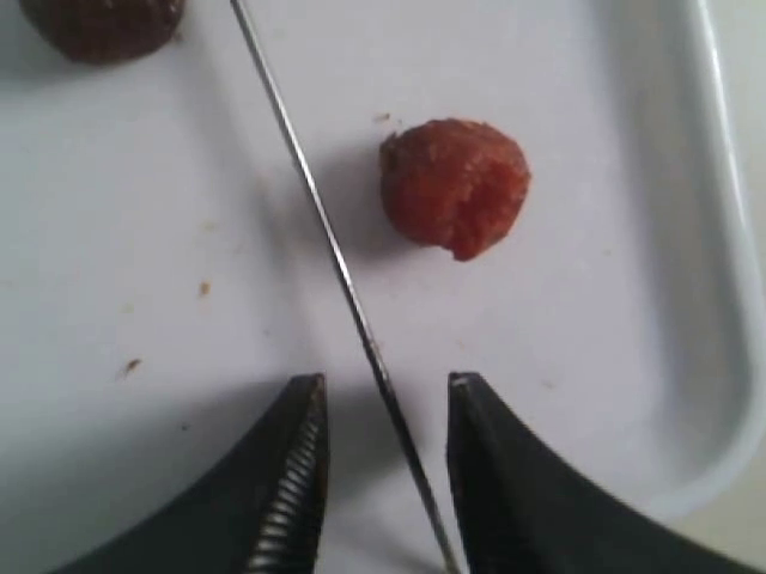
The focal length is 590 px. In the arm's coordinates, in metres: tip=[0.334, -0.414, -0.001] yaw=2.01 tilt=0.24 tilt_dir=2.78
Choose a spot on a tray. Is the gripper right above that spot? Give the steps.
Tray: pixel (611, 319)
Going straight down, the gripper lands at: (384, 405)
Gap right in the picture ≈ 0.052 m
Gap up in the picture ≈ 0.016 m
Picture right, in the arm's axes = (cos(yaw), sin(yaw)) = (cos(2.01), sin(2.01)) = (-0.425, 0.905)
Picture up, in the arm's axes = (-sin(yaw), cos(yaw)) = (-0.905, -0.425)
Move = gap right * picture right + gap up * picture up = 0.052 * (-0.425, 0.905) + 0.016 * (-0.905, -0.425) = (-0.037, 0.040) m
New position = tip + move = (0.334, -0.414) + (-0.037, 0.040) = (0.297, -0.374) m
Distance to move = sqrt((-0.037)^2 + 0.040^2) = 0.054 m
Lined up (within 0.02 m)? 0.054 >= 0.02, so no
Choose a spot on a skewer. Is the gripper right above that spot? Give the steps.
Skewer: pixel (245, 23)
Going straight down, the gripper lands at: (384, 405)
Gap right in the picture ≈ -0.025 m
Gap up in the picture ≈ 0.076 m
Picture right, in the arm's axes = (cos(yaw), sin(yaw)) = (cos(2.01), sin(2.01)) = (-0.425, 0.905)
Picture up, in the arm's axes = (-sin(yaw), cos(yaw)) = (-0.905, -0.425)
Move = gap right * picture right + gap up * picture up = -0.025 * (-0.425, 0.905) + 0.076 * (-0.905, -0.425) = (-0.058, -0.055) m
New position = tip + move = (0.334, -0.414) + (-0.058, -0.055) = (0.276, -0.469) m
Distance to move = sqrt((-0.058)^2 + (-0.055)^2) = 0.080 m
Lined up (within 0.02 m)? 0.080 >= 0.02, so no
